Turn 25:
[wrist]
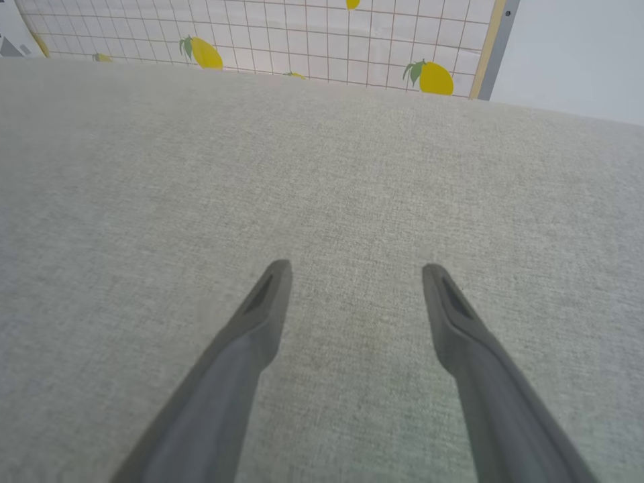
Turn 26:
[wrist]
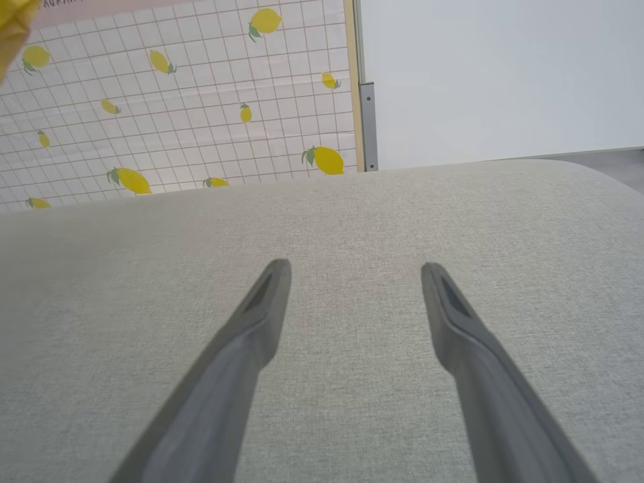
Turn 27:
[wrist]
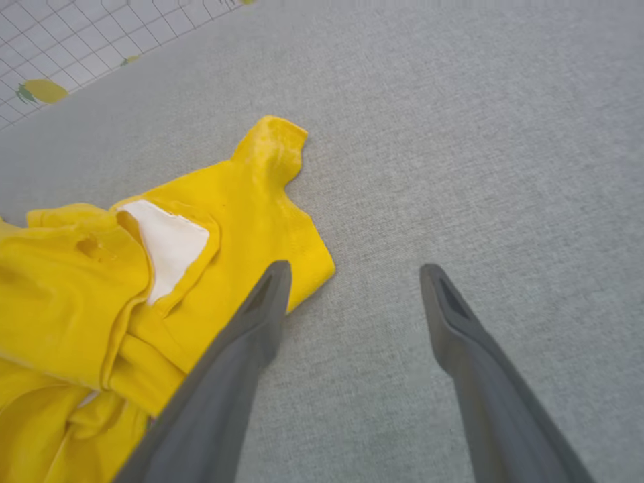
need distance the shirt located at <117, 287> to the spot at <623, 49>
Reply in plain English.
~32.2 cm
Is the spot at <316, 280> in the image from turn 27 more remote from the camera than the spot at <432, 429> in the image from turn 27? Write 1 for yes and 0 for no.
1
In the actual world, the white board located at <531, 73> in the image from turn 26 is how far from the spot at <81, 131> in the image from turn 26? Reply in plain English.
Around 130.3 cm.
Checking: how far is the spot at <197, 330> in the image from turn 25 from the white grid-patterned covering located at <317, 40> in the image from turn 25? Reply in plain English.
About 79.6 cm apart.
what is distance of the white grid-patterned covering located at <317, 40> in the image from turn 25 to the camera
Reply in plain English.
75.4 cm from the camera.
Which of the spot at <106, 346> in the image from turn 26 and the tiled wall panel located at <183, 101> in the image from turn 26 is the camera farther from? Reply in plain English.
The tiled wall panel located at <183, 101> in the image from turn 26 is more distant.
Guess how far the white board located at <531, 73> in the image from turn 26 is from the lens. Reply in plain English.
The white board located at <531, 73> in the image from turn 26 sits about 93.9 cm away.
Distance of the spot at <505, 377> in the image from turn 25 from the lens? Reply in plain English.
6.5 cm from the camera.
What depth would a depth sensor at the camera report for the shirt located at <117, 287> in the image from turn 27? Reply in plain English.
About 18.8 cm from the camera.
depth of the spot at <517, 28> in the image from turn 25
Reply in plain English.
Approximately 73.8 cm.
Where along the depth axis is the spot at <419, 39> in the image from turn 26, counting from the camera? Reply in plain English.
The camera is 90.9 cm from the spot at <419, 39> in the image from turn 26.
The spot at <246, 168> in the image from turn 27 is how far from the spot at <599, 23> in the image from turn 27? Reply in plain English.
roughly 23.9 cm
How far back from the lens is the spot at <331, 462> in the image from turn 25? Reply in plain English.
10.1 cm or so.
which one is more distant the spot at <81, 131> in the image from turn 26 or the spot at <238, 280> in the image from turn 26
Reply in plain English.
Farther: the spot at <81, 131> in the image from turn 26
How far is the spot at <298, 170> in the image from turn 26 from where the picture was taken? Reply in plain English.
The depth is 97.4 cm.
